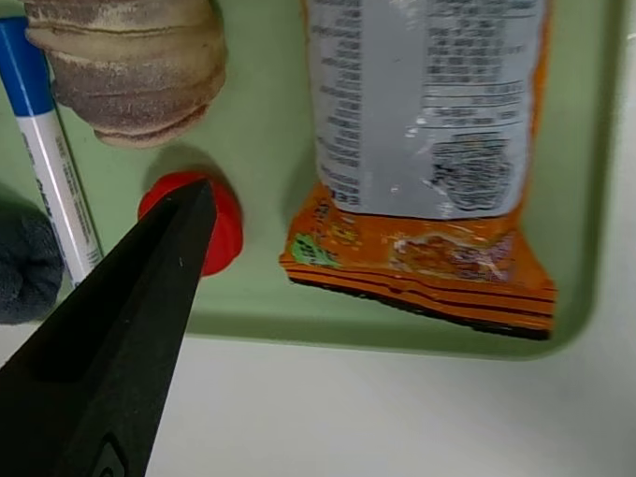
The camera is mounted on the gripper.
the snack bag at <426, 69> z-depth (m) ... 0.179
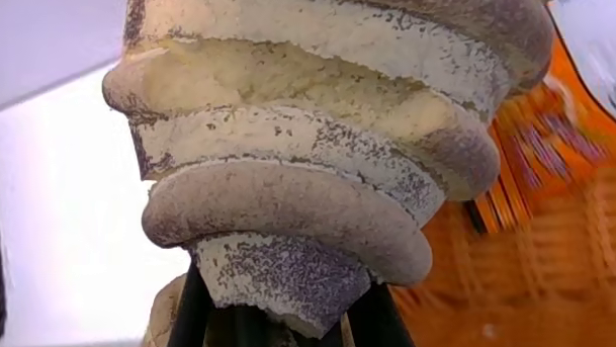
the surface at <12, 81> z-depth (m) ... 0.391
